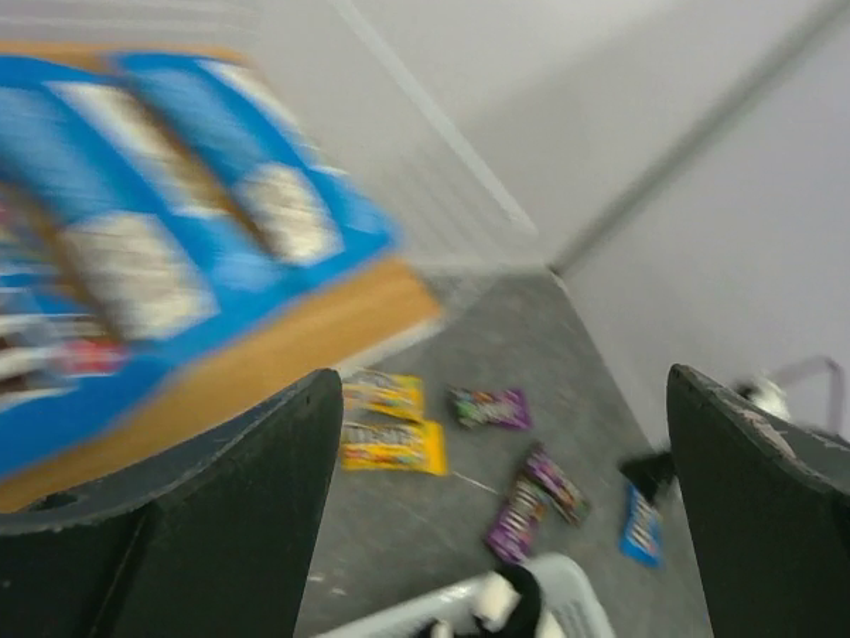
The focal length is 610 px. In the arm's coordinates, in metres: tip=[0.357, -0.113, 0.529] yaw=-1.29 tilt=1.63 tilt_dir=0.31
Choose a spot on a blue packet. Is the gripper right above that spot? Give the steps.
Blue packet: pixel (325, 231)
Going straight down, the gripper lands at: (370, 502)
Offset right in the picture ≈ -0.036 m
Offset up in the picture ≈ 0.122 m
Picture right, in the arm's axes = (cos(yaw), sin(yaw)) = (cos(-1.29), sin(-1.29)) = (0.277, -0.961)
Picture up, in the arm's axes = (-sin(yaw), cos(yaw)) = (0.961, 0.277)
Move = offset right * picture right + offset up * picture up = -0.036 * (0.277, -0.961) + 0.122 * (0.961, 0.277) = (0.107, 0.068) m
Target = tip + move = (0.357, -0.113) + (0.107, 0.068) = (0.464, -0.045) m
Distance to move = sqrt(0.107^2 + 0.068^2) = 0.127 m
Lined up (within 0.02 m)? 0.127 >= 0.02, so no
